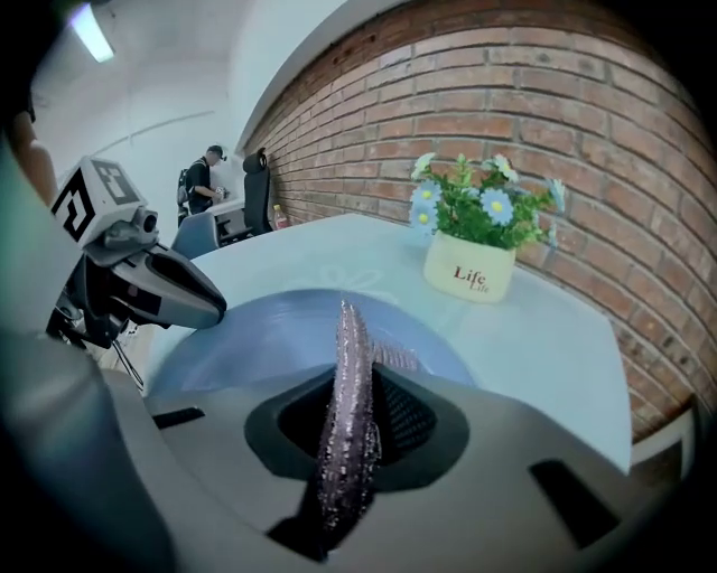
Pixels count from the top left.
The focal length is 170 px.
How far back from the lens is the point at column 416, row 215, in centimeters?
17.0 centimetres

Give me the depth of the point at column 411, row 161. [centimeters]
38.0 centimetres

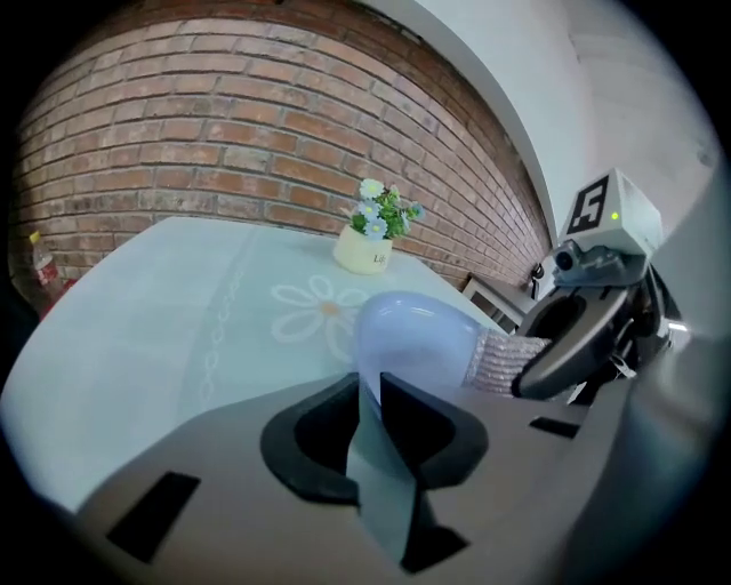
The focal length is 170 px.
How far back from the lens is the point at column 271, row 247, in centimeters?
30.6 centimetres

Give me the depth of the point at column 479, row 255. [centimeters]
88.7 centimetres

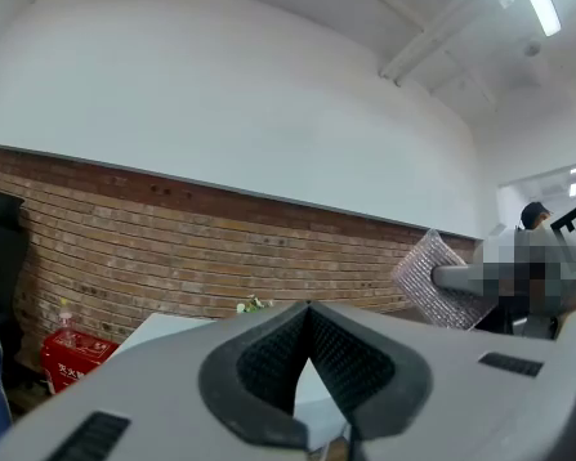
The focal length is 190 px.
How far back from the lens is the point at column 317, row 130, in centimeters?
105.1 centimetres

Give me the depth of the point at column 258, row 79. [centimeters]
94.5 centimetres

